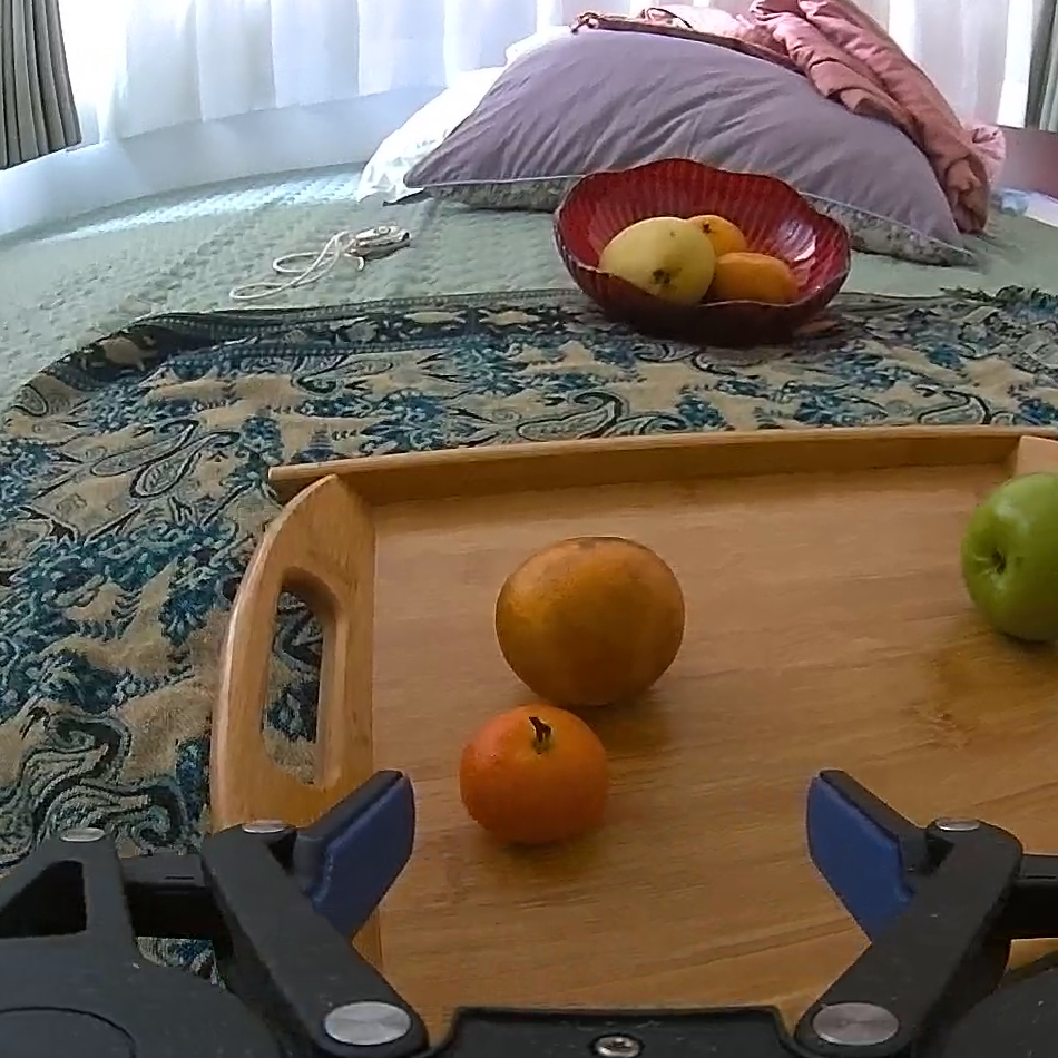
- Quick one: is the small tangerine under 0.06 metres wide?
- yes
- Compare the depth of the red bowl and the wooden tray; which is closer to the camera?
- the wooden tray
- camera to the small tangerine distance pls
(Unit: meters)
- 0.183 metres
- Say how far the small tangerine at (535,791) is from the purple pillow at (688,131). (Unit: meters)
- 0.897 metres
